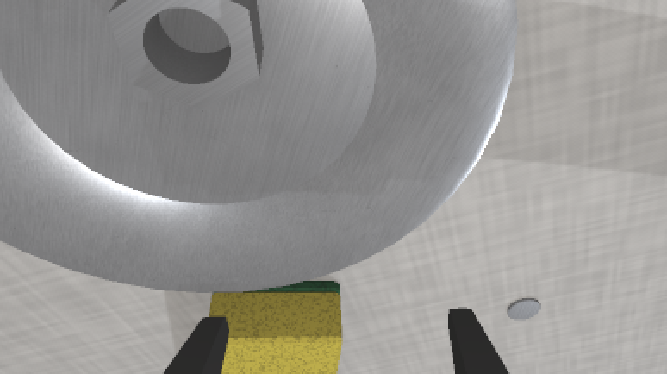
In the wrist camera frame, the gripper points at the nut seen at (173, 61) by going up.
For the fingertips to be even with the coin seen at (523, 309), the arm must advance 4.0 inches.
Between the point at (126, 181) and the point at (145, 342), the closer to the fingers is the point at (126, 181).
